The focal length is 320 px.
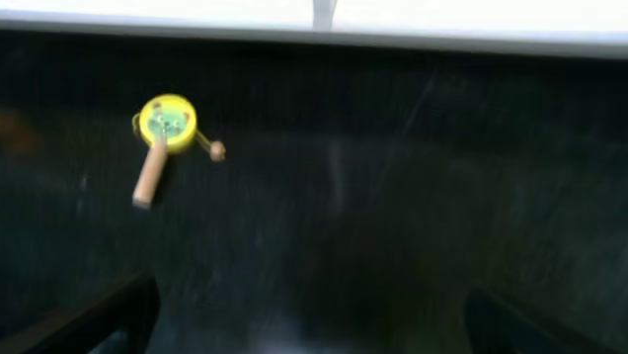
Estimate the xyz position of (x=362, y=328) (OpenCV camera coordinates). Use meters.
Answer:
(0.035, 0.108, 0.229)

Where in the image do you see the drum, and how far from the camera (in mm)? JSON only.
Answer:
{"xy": [165, 128], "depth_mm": 287}

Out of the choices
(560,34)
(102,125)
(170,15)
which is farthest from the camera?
(102,125)

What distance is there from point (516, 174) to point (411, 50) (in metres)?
0.152

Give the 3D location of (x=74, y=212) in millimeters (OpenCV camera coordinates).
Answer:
(-219, 32, 291)

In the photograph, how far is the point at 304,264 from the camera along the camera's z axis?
0.825ft

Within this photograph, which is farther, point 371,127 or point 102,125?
point 102,125

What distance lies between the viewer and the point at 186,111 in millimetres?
294

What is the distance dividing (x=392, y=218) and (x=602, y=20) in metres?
0.183

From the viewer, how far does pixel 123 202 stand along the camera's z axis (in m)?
0.291

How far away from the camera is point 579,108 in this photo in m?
0.281

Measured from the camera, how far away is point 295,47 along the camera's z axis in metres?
0.341

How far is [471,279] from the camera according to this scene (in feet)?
0.773

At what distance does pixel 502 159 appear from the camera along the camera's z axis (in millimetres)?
270

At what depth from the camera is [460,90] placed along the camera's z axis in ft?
0.983

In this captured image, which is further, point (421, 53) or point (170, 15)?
point (421, 53)

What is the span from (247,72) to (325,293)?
231mm

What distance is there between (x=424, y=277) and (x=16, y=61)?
1.672ft
